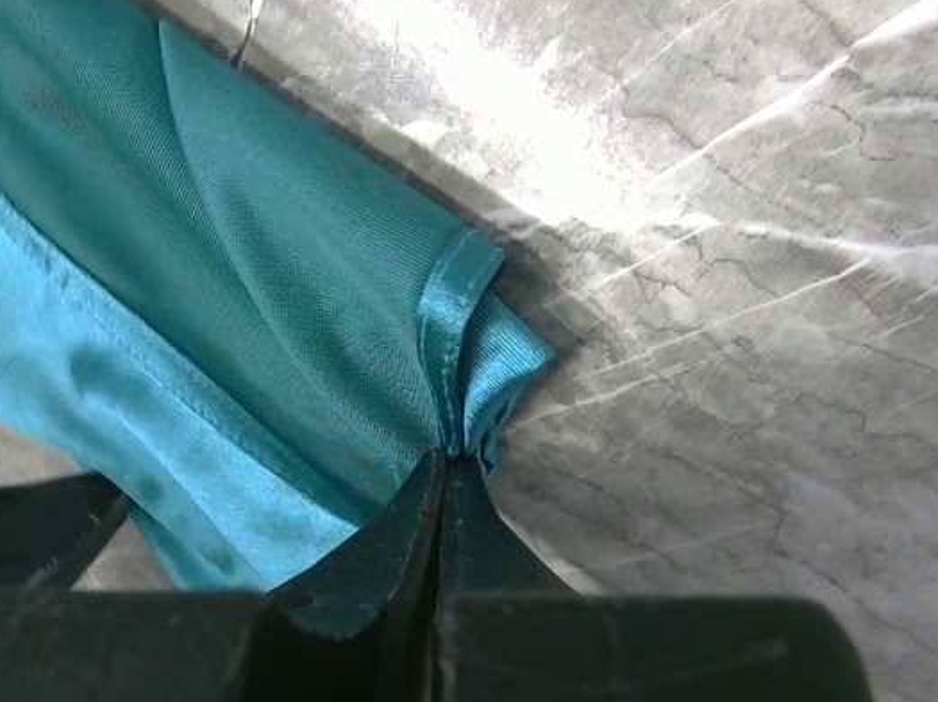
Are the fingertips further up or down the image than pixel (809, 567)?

up

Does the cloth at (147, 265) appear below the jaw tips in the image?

no

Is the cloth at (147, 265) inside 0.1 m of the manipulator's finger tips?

yes

